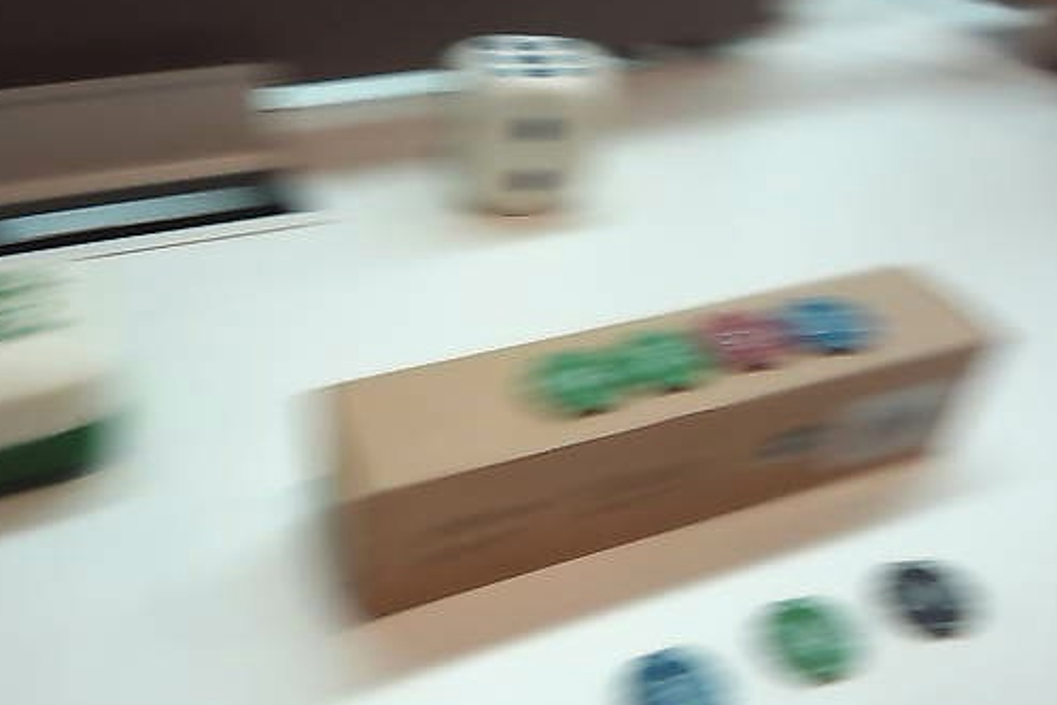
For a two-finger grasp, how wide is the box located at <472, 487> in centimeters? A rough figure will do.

9cm

